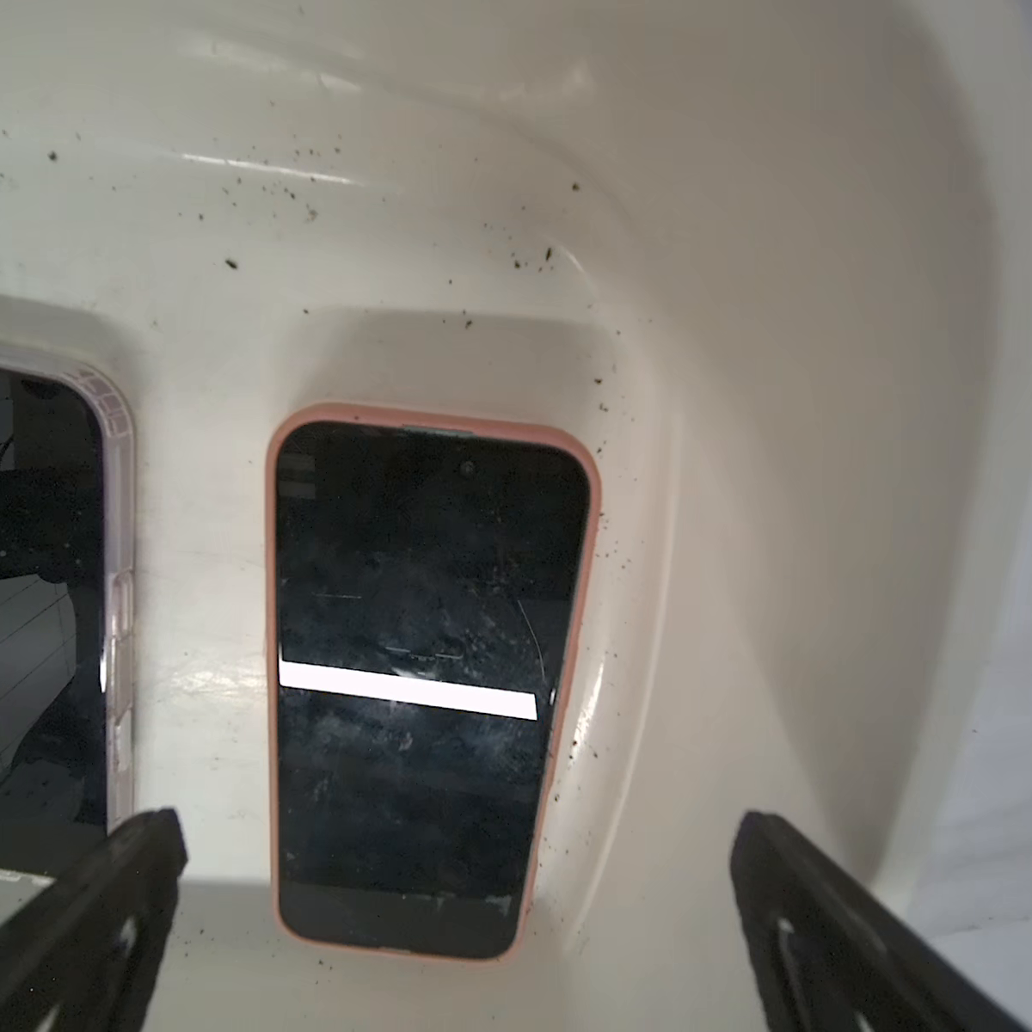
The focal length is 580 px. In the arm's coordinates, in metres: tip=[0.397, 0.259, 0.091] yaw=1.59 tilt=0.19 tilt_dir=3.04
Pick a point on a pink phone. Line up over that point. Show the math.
Pink phone: pixel (423, 687)
Spot straight below the gripper: (459, 672)
Offset right in the image ≈ -0.009 m
Offset up in the image ≈ -0.004 m
Image right, in the arm's axes = (cos(yaw), sin(yaw)) = (cos(1.59), sin(1.59)) = (-0.019, 1.000)
Image up, in the arm's axes = (-sin(yaw), cos(yaw)) = (-1.000, -0.019)
Move = offset right * image right + offset up * image up = -0.009 * (-0.019, 1.000) + (-0.004) * (-1.000, -0.019) = (0.004, -0.009) m
Target = tip + move = (0.397, 0.259) + (0.004, -0.009) = (0.401, 0.250) m
Distance to move = sqrt(0.004^2 + (-0.009)^2) = 0.010 m
Lined up before moving (within 0.02 m)? 0.010 < 0.02, so yes
